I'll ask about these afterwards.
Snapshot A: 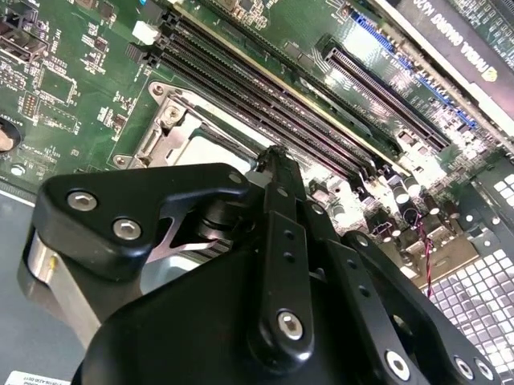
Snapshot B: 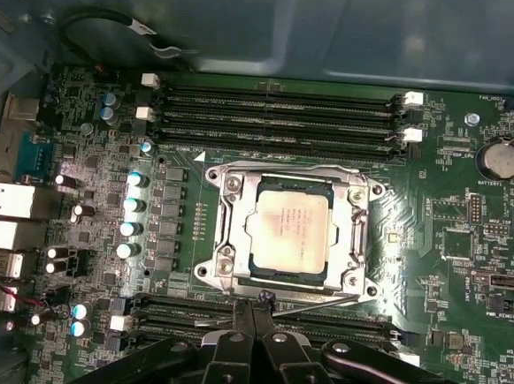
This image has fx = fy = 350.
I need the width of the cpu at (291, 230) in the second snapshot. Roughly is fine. Around 5 cm.
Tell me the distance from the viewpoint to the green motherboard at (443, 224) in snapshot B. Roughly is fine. Around 20 cm.
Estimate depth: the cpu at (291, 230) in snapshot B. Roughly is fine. Around 19 cm.
